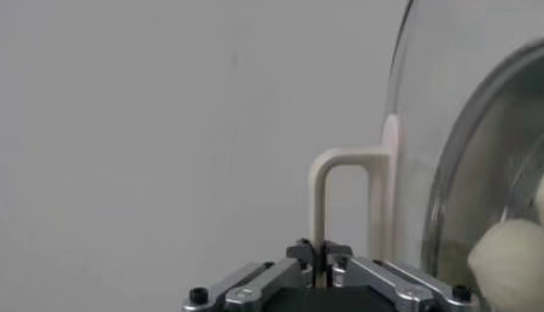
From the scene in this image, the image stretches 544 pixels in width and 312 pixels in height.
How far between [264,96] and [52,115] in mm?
297

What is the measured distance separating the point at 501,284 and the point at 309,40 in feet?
1.226

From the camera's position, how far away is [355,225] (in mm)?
545

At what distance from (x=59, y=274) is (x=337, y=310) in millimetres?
553

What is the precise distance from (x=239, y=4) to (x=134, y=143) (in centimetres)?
23.9

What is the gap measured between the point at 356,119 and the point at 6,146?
1.606ft

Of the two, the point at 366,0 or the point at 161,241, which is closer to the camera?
the point at 366,0

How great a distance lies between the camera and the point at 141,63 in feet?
1.815

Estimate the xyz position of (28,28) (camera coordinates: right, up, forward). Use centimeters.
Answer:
(-33.4, 17.6, 56.2)

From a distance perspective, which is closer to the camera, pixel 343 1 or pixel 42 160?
pixel 343 1

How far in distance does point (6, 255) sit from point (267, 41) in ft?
1.579

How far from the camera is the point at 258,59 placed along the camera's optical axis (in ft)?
1.765

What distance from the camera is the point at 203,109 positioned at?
551 mm

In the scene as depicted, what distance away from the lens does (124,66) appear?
21.85 inches

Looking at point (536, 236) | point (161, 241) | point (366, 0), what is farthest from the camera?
point (161, 241)

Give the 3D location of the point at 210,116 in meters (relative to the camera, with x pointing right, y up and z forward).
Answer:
(-0.083, 0.055, 0.551)

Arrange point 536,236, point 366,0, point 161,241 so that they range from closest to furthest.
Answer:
point 536,236 < point 366,0 < point 161,241

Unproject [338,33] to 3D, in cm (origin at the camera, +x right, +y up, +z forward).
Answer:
(9.0, 16.5, 52.7)

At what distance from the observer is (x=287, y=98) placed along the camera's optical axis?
539 millimetres

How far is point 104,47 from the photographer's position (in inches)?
21.87

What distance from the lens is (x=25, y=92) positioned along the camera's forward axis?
0.568 metres

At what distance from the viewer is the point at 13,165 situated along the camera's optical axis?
57.6cm
